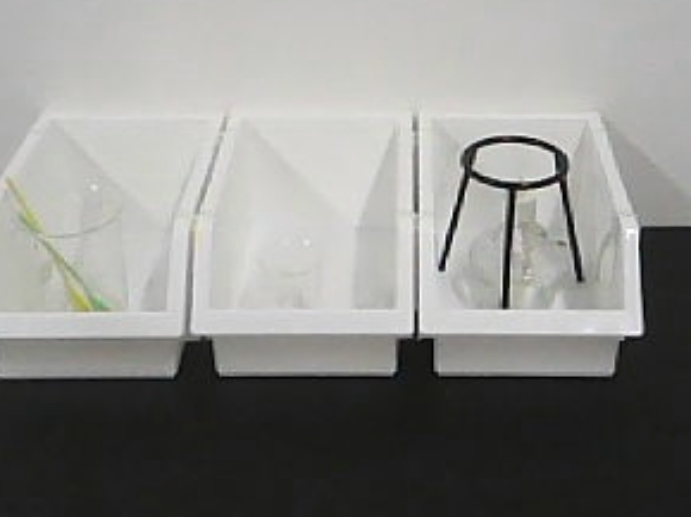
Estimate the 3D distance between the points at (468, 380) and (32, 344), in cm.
30.9
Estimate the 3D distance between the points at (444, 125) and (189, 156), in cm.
21.6
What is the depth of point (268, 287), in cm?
92.6
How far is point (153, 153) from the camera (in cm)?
98.5
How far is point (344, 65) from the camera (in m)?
0.974
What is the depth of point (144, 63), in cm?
96.7
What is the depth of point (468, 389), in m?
0.839
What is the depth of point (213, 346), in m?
0.832
